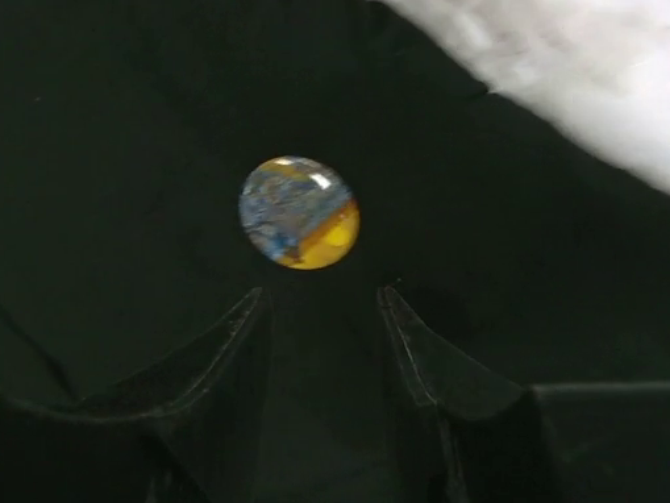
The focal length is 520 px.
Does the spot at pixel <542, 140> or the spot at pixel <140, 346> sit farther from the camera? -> The spot at pixel <140, 346> is the farther one.
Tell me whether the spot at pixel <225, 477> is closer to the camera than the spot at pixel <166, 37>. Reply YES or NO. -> YES.
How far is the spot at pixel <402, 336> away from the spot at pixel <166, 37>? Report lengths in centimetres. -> Approximately 13.3 centimetres.
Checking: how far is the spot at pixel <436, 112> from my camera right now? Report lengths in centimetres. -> I'd say 16.9 centimetres.
